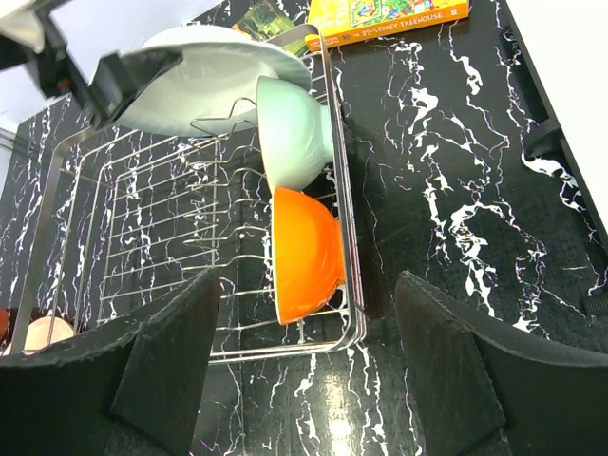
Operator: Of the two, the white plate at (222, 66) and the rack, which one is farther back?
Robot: The rack, it's more distant.
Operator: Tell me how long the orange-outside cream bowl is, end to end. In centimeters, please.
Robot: That's around 10 centimeters.
